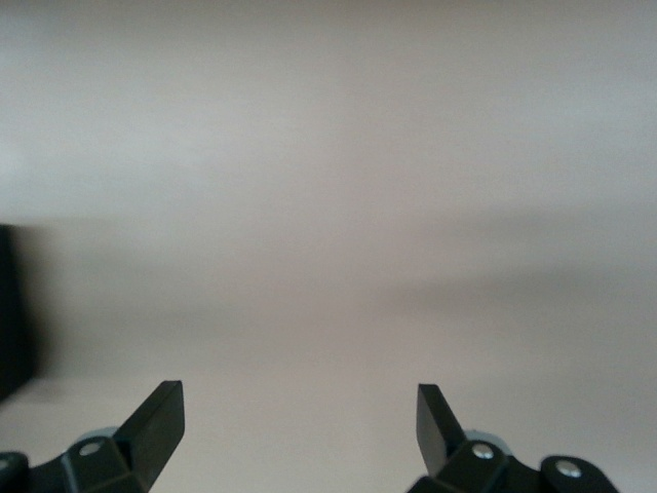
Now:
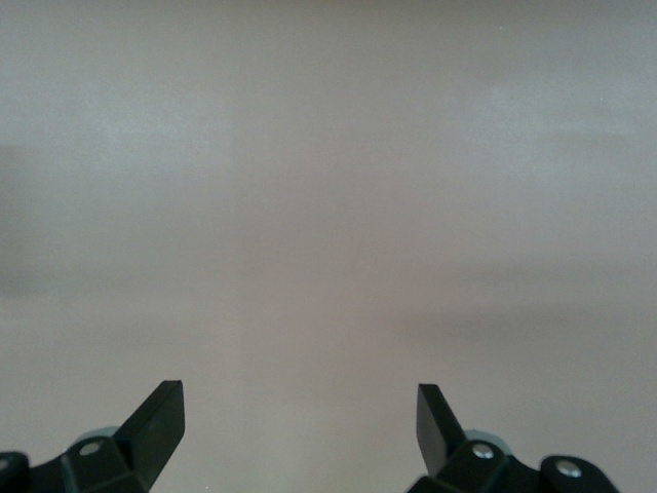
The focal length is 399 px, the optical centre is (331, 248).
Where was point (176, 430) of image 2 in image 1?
on the gripper
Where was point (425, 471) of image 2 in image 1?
on the gripper
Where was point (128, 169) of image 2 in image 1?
[234, 232]
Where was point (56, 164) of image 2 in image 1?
[155, 233]
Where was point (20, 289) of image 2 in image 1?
[126, 368]
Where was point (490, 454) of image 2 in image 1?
on the gripper
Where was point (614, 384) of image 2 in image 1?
out of view
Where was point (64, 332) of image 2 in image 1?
hidden
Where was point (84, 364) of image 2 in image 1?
[198, 444]
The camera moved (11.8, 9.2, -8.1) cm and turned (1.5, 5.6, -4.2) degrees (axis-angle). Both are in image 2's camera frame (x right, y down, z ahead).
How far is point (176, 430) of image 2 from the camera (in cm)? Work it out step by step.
Match in image 1: it moves with the camera, so can't triangulate
Depth by eye ≈ 14.3 cm
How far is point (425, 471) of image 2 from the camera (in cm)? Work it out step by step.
Match in image 1: it moves with the camera, so can't triangulate
Depth by eye ≈ 62.4 cm
